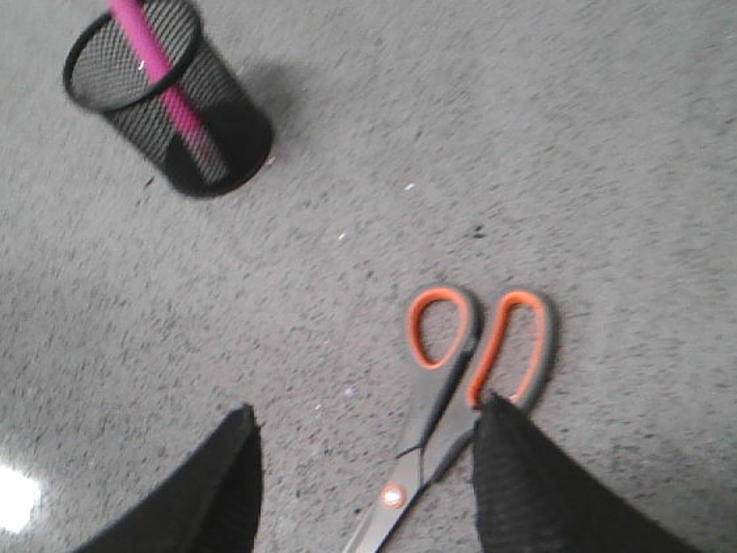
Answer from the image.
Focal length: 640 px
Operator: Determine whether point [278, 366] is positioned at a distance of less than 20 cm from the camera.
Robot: No
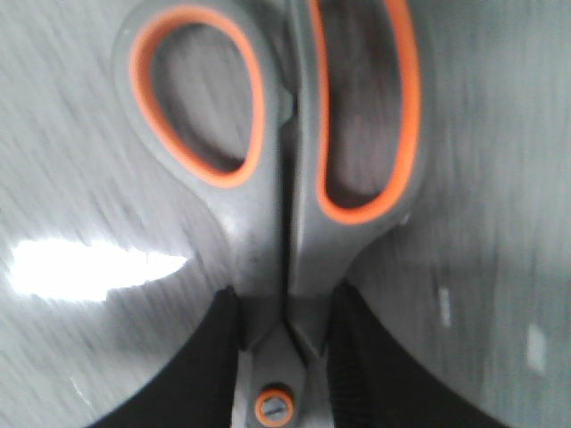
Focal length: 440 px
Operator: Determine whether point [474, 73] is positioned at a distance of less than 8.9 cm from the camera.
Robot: No
